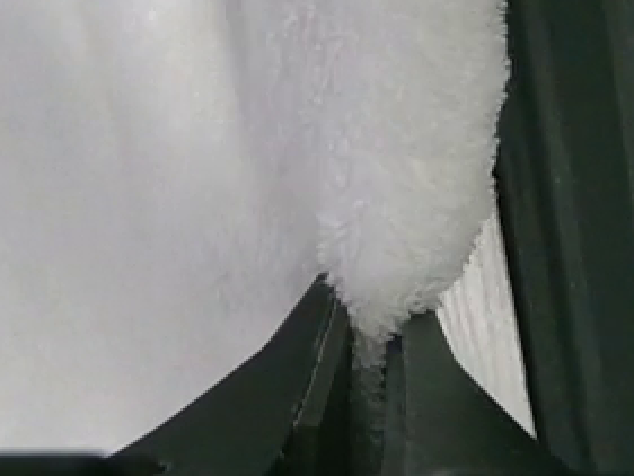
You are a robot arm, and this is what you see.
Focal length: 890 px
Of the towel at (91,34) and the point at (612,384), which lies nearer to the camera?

towel at (91,34)

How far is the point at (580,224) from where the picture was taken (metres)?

0.246

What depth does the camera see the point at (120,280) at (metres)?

0.231

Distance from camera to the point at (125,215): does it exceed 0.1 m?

yes

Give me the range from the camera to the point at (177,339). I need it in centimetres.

23.6

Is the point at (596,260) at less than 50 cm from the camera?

yes

